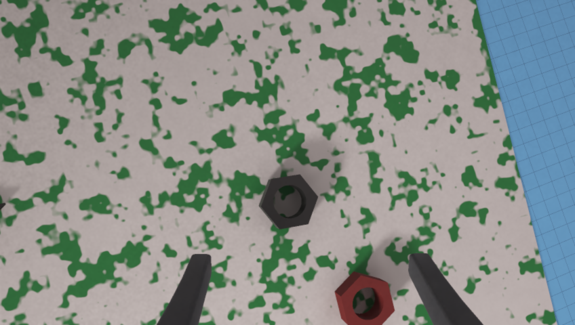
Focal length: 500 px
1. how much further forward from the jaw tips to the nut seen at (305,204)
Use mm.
87 mm
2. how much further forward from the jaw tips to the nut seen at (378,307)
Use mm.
78 mm
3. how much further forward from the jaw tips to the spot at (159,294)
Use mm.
74 mm
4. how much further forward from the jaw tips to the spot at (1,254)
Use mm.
71 mm
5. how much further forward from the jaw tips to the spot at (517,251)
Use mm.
105 mm
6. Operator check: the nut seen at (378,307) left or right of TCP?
right
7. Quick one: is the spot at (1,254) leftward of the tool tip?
yes
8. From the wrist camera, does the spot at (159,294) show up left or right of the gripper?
left
